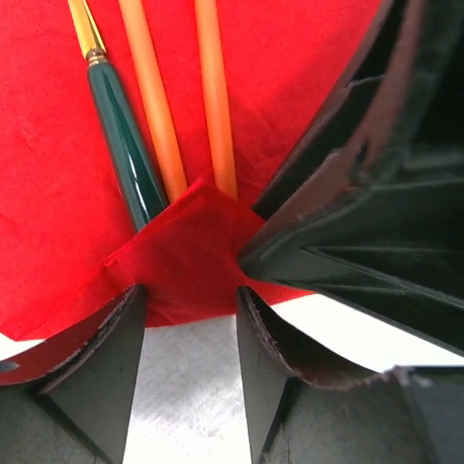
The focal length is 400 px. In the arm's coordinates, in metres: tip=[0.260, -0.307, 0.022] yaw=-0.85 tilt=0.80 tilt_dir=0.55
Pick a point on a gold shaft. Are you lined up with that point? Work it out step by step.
Gold shaft: pixel (87, 30)
Where the gripper would land if it went straight down: (191, 292)
Error right in the image ≈ -0.036 m
Error up in the image ≈ 0.090 m
Image right, in the arm's axes = (cos(yaw), sin(yaw)) = (cos(-0.85), sin(-0.85)) = (0.660, -0.751)
Image up, in the arm's axes = (-sin(yaw), cos(yaw)) = (0.751, 0.660)
Move = error right × image right + error up × image up = -0.036 × (0.660, -0.751) + 0.090 × (0.751, 0.660) = (0.044, 0.086) m
New position = tip + move = (0.260, -0.307) + (0.044, 0.086) = (0.304, -0.221) m
Length of the move = √(0.044² + 0.086²) = 0.097 m
Lined up (within 0.02 m)? 0.097 ≥ 0.02, so no
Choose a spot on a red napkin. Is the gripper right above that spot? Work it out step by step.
Red napkin: pixel (8, 224)
Where the gripper would land if it went straight down: (191, 292)
Error right in the image ≈ -0.065 m
Error up in the image ≈ 0.026 m
Image right, in the arm's axes = (cos(yaw), sin(yaw)) = (cos(-0.85), sin(-0.85)) = (0.660, -0.751)
Image up, in the arm's axes = (-sin(yaw), cos(yaw)) = (0.751, 0.660)
Move = error right × image right + error up × image up = -0.065 × (0.660, -0.751) + 0.026 × (0.751, 0.660) = (-0.023, 0.066) m
New position = tip + move = (0.260, -0.307) + (-0.023, 0.066) = (0.237, -0.241) m
Length of the move = √((-0.023)² + 0.066²) = 0.070 m
Lined up (within 0.02 m)? 0.070 ≥ 0.02, so no
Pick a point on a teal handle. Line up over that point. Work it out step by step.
Teal handle: pixel (145, 197)
Where the gripper would land if it went straight down: (191, 292)
Error right in the image ≈ -0.017 m
Error up in the image ≈ 0.035 m
Image right, in the arm's axes = (cos(yaw), sin(yaw)) = (cos(-0.85), sin(-0.85)) = (0.660, -0.751)
Image up, in the arm's axes = (-sin(yaw), cos(yaw)) = (0.751, 0.660)
Move = error right × image right + error up × image up = -0.017 × (0.660, -0.751) + 0.035 × (0.751, 0.660) = (0.015, 0.036) m
New position = tip + move = (0.260, -0.307) + (0.015, 0.036) = (0.275, -0.271) m
Length of the move = √(0.015² + 0.036²) = 0.039 m
Already lined up (within 0.02 m)? 0.039 ≥ 0.02, so no
